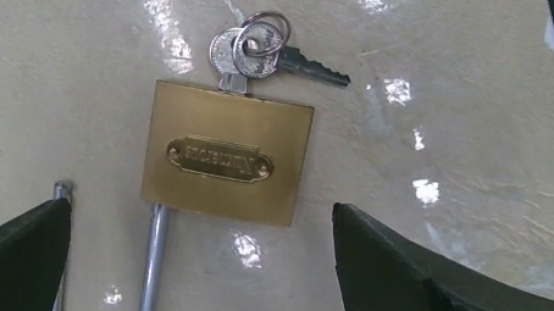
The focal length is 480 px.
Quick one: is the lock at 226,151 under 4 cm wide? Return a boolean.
false
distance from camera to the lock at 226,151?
7 in from the camera.
